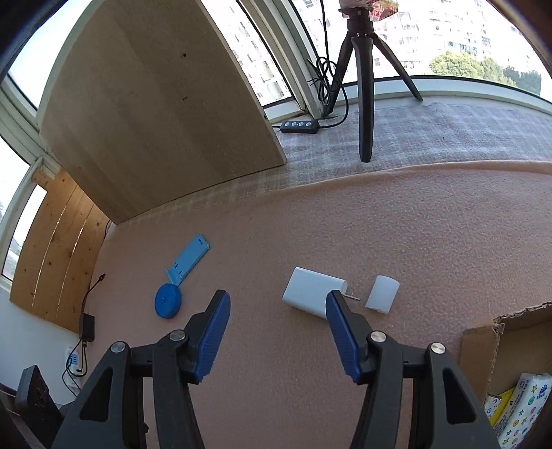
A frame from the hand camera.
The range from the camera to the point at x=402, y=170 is 20.3 cm.
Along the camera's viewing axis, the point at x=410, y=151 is 21.5 cm out.
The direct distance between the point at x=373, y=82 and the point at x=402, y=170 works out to 11.2 cm.
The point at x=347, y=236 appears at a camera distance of 20.3 cm.
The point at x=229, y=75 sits 19.3 cm from the camera.
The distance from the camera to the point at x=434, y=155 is 19.5 cm.
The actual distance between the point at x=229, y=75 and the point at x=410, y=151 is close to 24.0 cm.
